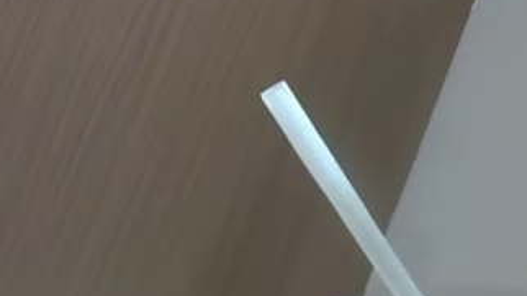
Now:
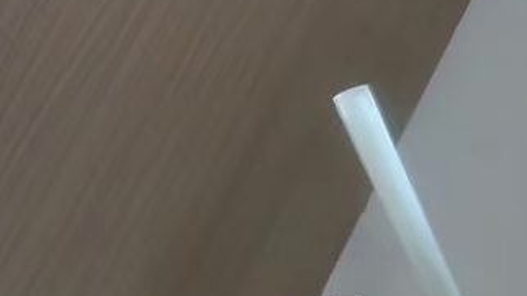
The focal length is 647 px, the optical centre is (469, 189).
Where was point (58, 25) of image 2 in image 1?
[85, 60]
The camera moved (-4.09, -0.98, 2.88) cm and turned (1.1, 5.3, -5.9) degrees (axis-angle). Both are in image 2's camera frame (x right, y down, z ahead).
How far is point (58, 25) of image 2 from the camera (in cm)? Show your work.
In image 1: (85, 60)
Lens distortion: too large to triangulate
Depth ≈ 33.3 cm
